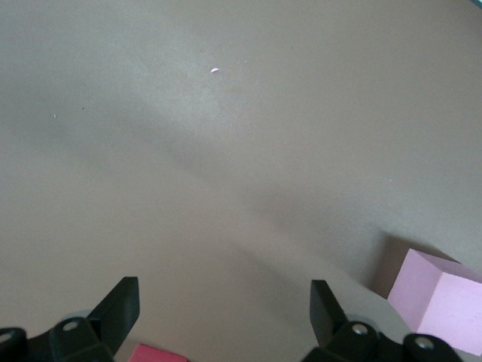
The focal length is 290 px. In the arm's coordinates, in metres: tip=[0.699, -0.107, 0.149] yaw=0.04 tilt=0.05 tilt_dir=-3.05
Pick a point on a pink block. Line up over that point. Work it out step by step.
Pink block: pixel (435, 294)
Where the gripper would land: (241, 228)
Offset right in the picture ≈ 0.171 m
Offset up in the picture ≈ -0.044 m
Picture right, in the arm's axes = (cos(yaw), sin(yaw)) = (cos(0.04), sin(0.04)) = (0.999, 0.040)
Picture up, in the arm's axes = (-sin(yaw), cos(yaw)) = (-0.040, 0.999)
Move = offset right · picture right + offset up · picture up = 0.171 · (0.999, 0.040) + (-0.044) · (-0.040, 0.999) = (0.173, -0.037) m
Goal = tip + move = (0.699, -0.107) + (0.173, -0.037) = (0.872, -0.144) m
Distance to move = √(0.173² + (-0.037)²) = 0.177 m
Already lined up (within 0.02 m)? 0.177 ≥ 0.02, so no
